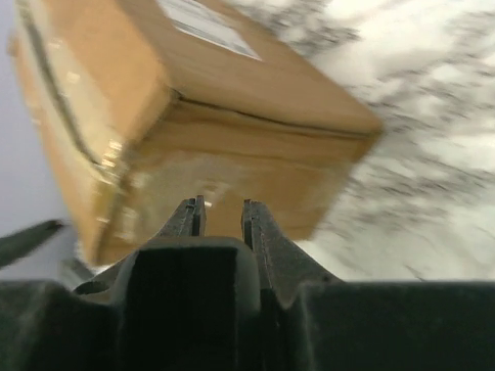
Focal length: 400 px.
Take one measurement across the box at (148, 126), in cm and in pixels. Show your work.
Physical size ≈ 31.7 cm
Edges: (15, 37), (309, 234)
Size in pixels = √((309 - 15)² + (234 - 37)²) = 354 px
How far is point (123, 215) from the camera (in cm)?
22.4
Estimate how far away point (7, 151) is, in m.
0.718
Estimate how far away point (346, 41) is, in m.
0.360
